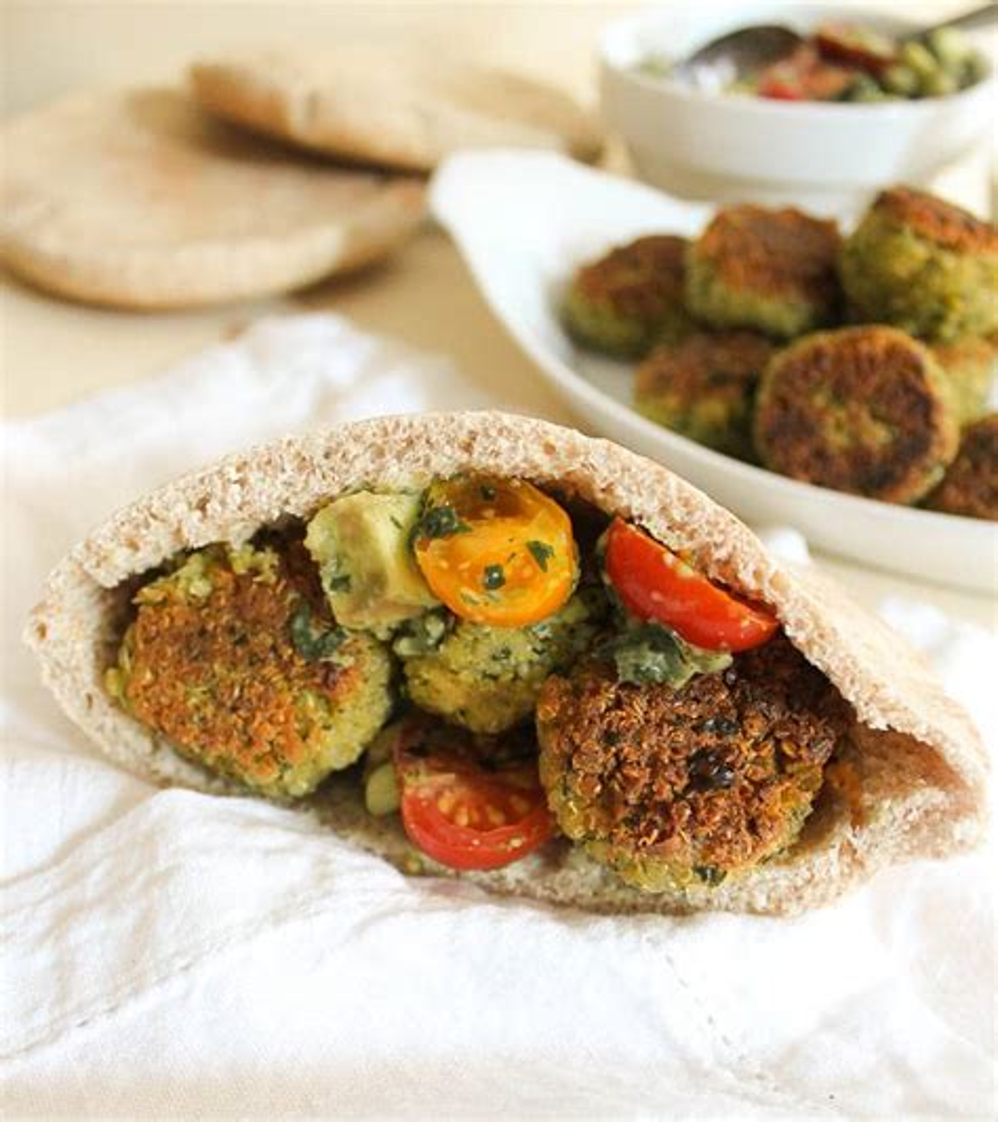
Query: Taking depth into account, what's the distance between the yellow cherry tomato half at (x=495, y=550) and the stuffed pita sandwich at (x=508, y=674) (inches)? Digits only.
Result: 1.2
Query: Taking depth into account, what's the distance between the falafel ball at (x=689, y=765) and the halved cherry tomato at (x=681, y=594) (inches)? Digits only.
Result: 1.2
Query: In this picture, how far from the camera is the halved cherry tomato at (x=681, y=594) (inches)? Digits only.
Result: 13.7
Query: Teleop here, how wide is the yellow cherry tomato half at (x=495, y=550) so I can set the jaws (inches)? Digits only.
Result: 1.0
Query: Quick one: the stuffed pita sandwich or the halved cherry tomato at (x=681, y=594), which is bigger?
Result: stuffed pita sandwich
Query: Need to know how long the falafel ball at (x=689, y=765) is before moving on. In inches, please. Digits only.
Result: 2.0
